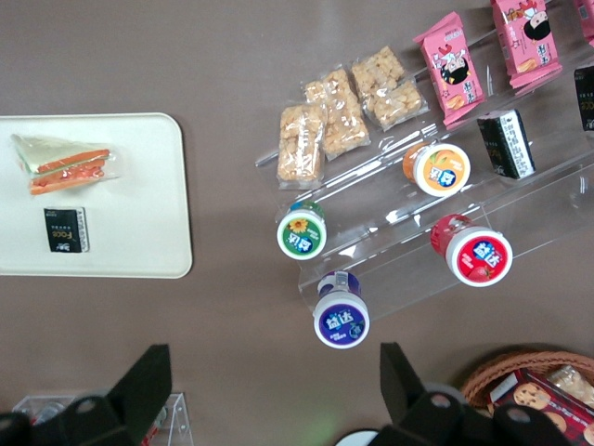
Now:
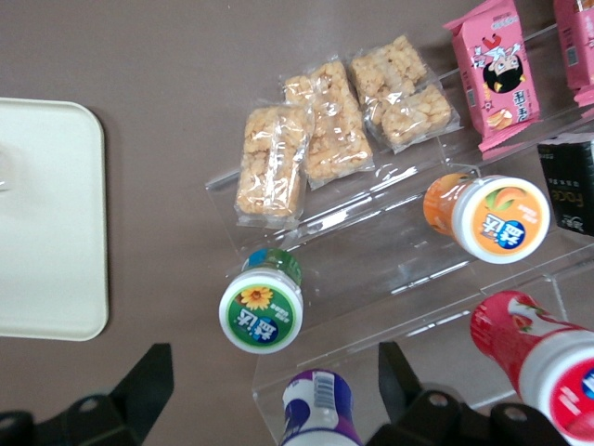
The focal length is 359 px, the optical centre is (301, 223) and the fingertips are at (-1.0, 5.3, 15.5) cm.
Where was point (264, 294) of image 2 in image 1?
[303, 223]
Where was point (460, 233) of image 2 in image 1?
[418, 180]
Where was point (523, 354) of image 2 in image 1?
[448, 242]
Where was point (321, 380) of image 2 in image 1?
[340, 274]
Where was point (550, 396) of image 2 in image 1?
[457, 259]
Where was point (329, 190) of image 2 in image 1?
[340, 160]
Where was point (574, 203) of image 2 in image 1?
[498, 156]
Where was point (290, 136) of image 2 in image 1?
[312, 125]
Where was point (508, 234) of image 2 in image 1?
[445, 178]
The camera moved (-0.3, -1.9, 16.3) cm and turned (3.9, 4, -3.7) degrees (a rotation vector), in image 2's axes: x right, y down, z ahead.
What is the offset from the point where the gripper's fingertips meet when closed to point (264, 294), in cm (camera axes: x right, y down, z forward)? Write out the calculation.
In image 1: (303, 223)
Lens distortion: small
With the camera's turn undone = (303, 223) rotated by (-3.9, -4, 3.7) degrees = (277, 247)
Disparity in y = 247 - 294 = -47 px
Pixels from centre = 247 - 223 = 24 px
Depth = (focal length * move down - pixels from centre * move ahead) / disparity = (359 * (-1.9) - 24 * 16.3) / (-47) = (-682.1 - 391.2) / (-47) = -1073.3 / (-47) = 22.8 cm
Right of the camera = (x - centre x) * depth / focal length = (264 - 301) * 22.8 / 359 = -2.3 cm
Down from the camera = (y - centre y) * depth / focal length = (294 - 223) * 22.8 / 359 = 4.5 cm
Offset = (right, down, depth) - fingertips = (-2.3, 4.5, 22.8) - (-1.0, 5.3, 15.5) = (-1.3, -0.8, 7.3) cm
Between the fingers? no
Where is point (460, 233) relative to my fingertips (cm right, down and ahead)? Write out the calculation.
In image 1: (418, 180)
Lens distortion: small
With the camera's turn undone = (418, 180) rotated by (-3.9, -4, 3.7) degrees = (392, 212)
Disparity in x = 392 - 460 = -68 px
Pixels from centre = 392 - 301 = 91 px
Depth = (focal length * move right - pixels from centre * move ahead) / disparity = (359 * (-0.3) - 91 * 16.3) / (-68) = (-107.7 - 1483.3) / (-68) = -1591 / (-68) = 23.4 cm
Right of the camera = (x - centre x) * depth / focal length = (460 - 301) * 23.4 / 359 = 10.4 cm
Down from the camera = (y - centre y) * depth / focal length = (233 - 223) * 23.4 / 359 = 0.7 cm
Offset = (right, down, depth) - fingertips = (10.4, 0.7, 23.4) - (-1.0, 5.3, 15.5) = (11.4, -4.6, 7.9) cm
Between the fingers? no
